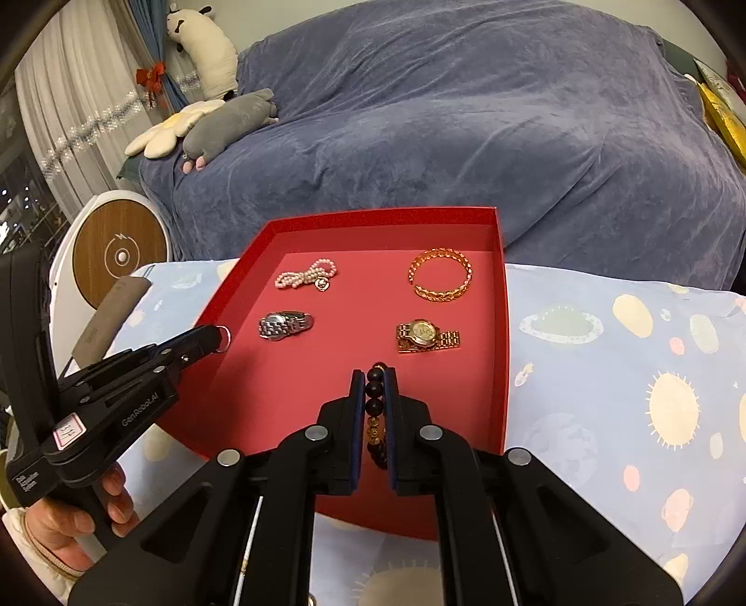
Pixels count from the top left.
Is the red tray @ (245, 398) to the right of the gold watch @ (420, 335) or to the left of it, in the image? left
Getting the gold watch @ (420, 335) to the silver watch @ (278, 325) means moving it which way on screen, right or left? left
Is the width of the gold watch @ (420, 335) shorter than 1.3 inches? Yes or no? Yes
